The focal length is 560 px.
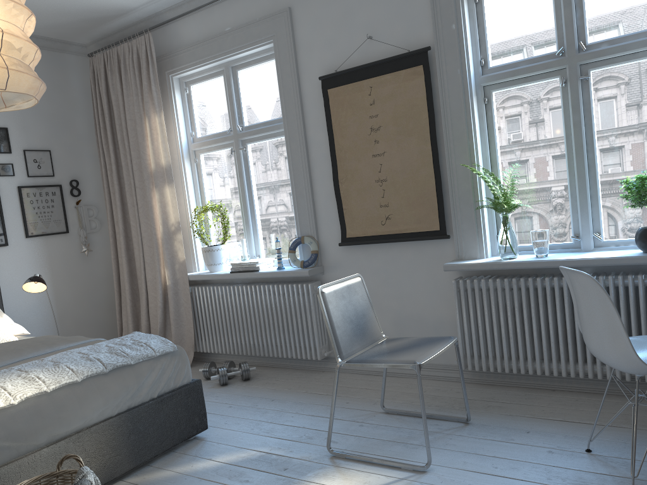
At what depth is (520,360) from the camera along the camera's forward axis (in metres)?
3.12

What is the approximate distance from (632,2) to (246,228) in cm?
288

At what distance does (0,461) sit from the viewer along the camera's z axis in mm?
2184

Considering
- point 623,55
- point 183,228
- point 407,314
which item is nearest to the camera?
point 623,55

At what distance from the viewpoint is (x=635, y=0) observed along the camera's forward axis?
9.27 ft

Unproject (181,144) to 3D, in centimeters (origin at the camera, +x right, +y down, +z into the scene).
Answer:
(-116, -89, 458)

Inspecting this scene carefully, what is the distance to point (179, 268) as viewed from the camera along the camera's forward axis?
4485mm

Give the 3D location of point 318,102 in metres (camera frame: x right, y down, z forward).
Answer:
(-0.03, -1.02, 3.79)

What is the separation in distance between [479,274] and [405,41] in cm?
148

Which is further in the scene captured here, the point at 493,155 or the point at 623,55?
the point at 493,155

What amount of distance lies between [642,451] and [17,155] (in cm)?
463

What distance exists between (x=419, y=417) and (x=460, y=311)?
27.7 inches

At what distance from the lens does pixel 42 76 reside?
4.68 metres

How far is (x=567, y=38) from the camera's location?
297 centimetres

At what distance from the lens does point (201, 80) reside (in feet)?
14.7

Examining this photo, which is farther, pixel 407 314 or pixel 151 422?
pixel 407 314

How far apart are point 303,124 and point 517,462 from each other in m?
2.51

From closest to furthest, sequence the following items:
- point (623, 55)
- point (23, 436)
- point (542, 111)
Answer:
1. point (23, 436)
2. point (623, 55)
3. point (542, 111)

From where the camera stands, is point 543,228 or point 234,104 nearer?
point 543,228

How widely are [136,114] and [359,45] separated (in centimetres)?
192

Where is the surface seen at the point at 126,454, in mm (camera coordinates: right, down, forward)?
(-927, 950, 2640)

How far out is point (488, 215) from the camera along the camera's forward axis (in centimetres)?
333

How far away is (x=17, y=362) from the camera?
9.78ft
